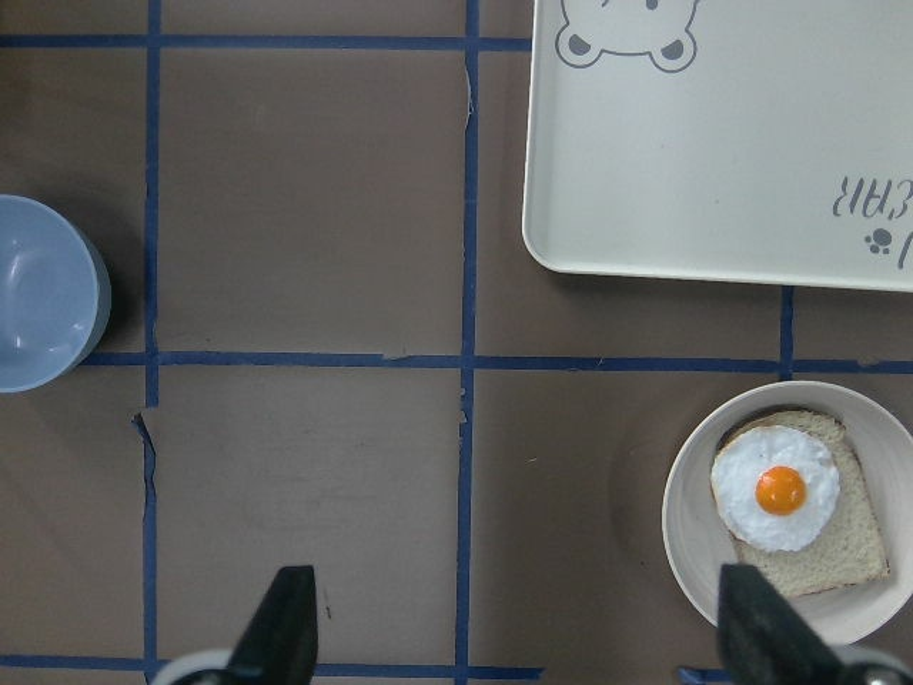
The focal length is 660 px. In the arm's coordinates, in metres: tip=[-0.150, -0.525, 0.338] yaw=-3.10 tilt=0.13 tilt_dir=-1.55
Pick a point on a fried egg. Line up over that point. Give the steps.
Fried egg: at (775, 477)
Spot straight below the gripper: (480, 429)
Error right in the image ≈ 0.209 m
Error up in the image ≈ -0.034 m
Image right, in the arm's axes = (cos(yaw), sin(yaw)) = (cos(-3.10), sin(-3.10)) = (-0.999, -0.042)
Image up, in the arm's axes = (-sin(yaw), cos(yaw)) = (0.042, -0.999)
Move = error right * image right + error up * image up = 0.209 * (-0.999, -0.042) + (-0.034) * (0.042, -0.999) = (-0.210, 0.025) m
Goal = tip + move = (-0.150, -0.525) + (-0.210, 0.025) = (-0.360, -0.500) m
Length of the move = sqrt((-0.210)^2 + 0.025^2) = 0.211 m
Lined up to begin with (within 0.02 m)? 0.211 >= 0.02, so no
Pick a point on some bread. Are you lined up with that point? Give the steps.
Bread: at (845, 555)
Spot straight below the gripper: (480, 429)
Error right in the image ≈ 0.264 m
Error up in the image ≈ -0.095 m
Image right, in the arm's axes = (cos(yaw), sin(yaw)) = (cos(-3.10), sin(-3.10)) = (-0.999, -0.042)
Image up, in the arm's axes = (-sin(yaw), cos(yaw)) = (0.042, -0.999)
Move = error right * image right + error up * image up = 0.264 * (-0.999, -0.042) + (-0.095) * (0.042, -0.999) = (-0.268, 0.084) m
Goal = tip + move = (-0.150, -0.525) + (-0.268, 0.084) = (-0.418, -0.441) m
Length of the move = sqrt((-0.268)^2 + 0.084^2) = 0.281 m
Lined up (within 0.02 m)? 0.281 >= 0.02, so no
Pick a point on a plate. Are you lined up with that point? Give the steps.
Plate: at (845, 614)
Spot straight below the gripper: (480, 429)
Error right in the image ≈ 0.266 m
Error up in the image ≈ -0.139 m
Image right, in the arm's axes = (cos(yaw), sin(yaw)) = (cos(-3.10), sin(-3.10)) = (-0.999, -0.042)
Image up, in the arm's axes = (-sin(yaw), cos(yaw)) = (0.042, -0.999)
Move = error right * image right + error up * image up = 0.266 * (-0.999, -0.042) + (-0.139) * (0.042, -0.999) = (-0.272, 0.128) m
Goal = tip + move = (-0.150, -0.525) + (-0.272, 0.128) = (-0.422, -0.397) m
Length of the move = sqrt((-0.272)^2 + 0.128^2) = 0.301 m
Lined up (within 0.02 m)? 0.301 >= 0.02, so no
